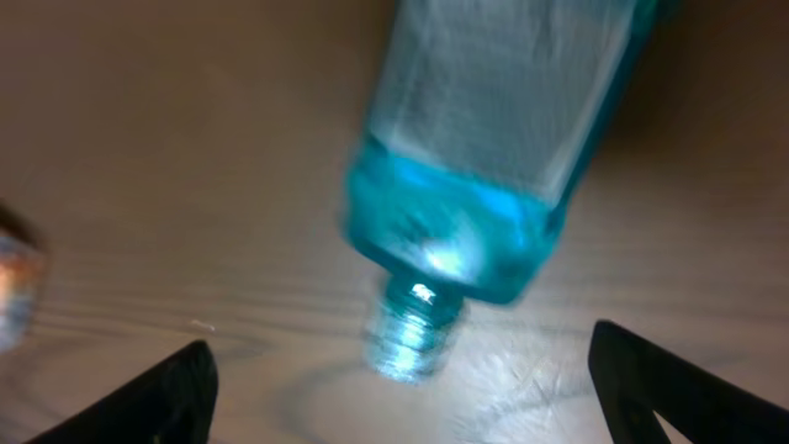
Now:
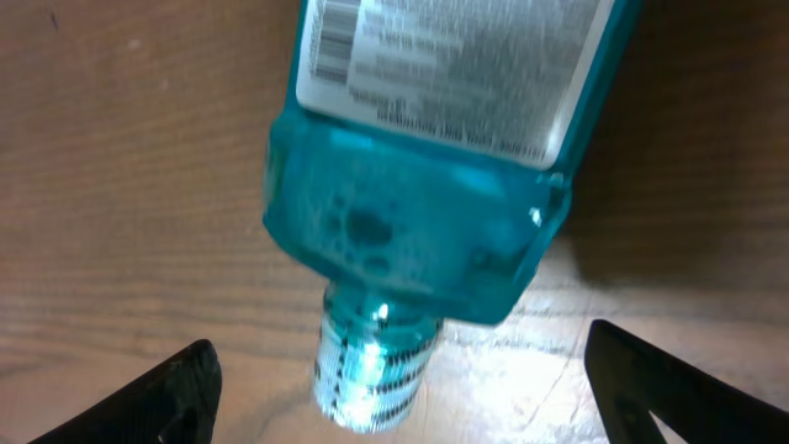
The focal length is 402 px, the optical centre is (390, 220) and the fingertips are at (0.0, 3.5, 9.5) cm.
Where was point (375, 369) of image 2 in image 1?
[416, 336]
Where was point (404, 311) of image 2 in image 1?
[442, 294]
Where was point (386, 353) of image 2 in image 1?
[425, 324]
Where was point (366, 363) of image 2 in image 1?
[409, 331]
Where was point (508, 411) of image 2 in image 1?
[507, 376]
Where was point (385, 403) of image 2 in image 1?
[421, 362]
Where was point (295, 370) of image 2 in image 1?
[335, 345]
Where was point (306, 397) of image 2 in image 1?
[346, 366]
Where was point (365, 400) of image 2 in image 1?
[407, 358]
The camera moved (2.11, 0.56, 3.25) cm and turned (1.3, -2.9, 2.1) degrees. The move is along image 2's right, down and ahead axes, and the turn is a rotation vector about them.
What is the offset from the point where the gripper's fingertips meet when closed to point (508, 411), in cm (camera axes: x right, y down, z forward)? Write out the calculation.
In image 1: (507, 376)
Lens distortion: small
Corrected for the turn = (507, 376) rotated by (-1.3, 2.9, -2.1) degrees = (537, 384)
Shift in x = 537 - 508 = 29 px
Pixels from centre = 537 - 390 = 147 px
Depth = (focal length × move right - pixels from centre × move ahead) / shift = (402 × 2.11 - 147 × 3.25) / 29 = (848.22 - 477.75) / 29 = 370.47 / 29 = 12.8 cm
Right of the camera = (x - centre x) × depth / focal length = (508 - 390) × 12.8 / 402 = 3.8 cm
Down from the camera = (y - centre y) × depth / focal length = (411 - 220) × 12.8 / 402 = 6.1 cm
From the fingertips = (right, down, depth) - fingertips = (3.8, 6.1, 12.8) - (0.0, 3.5, 9.5) = (3.8, 2.6, 3.3) cm
Between the fingers? no
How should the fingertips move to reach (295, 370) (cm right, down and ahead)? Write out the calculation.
In image 1: (335, 345)
Lens distortion: small
Corrected for the turn = (335, 345) rotated by (-1.3, 2.9, -2.1) degrees = (360, 356)
Shift in x = 360 - 295 = 65 px
Pixels from centre = 360 - 390 = -30 px
Depth = (focal length × move right - pixels from centre × move ahead) / shift = (402 × 2.11 - (-30) × 3.25) / 65 = (848.22 - (-97.5)) / 65 = 945.72 / 65 = 14.5 cm
Right of the camera = (x - centre x) × depth / focal length = (295 - 390) × 14.5 / 402 = -3.4 cm
Down from the camera = (y - centre y) × depth / focal length = (370 - 220) × 14.5 / 402 = 5.4 cm
From the fingertips = (right, down, depth) - fingertips = (-3.4, 5.4, 14.5) - (0.0, 3.5, 9.5) = (-3.4, 1.9, 5.0) cm
Between the fingers? no
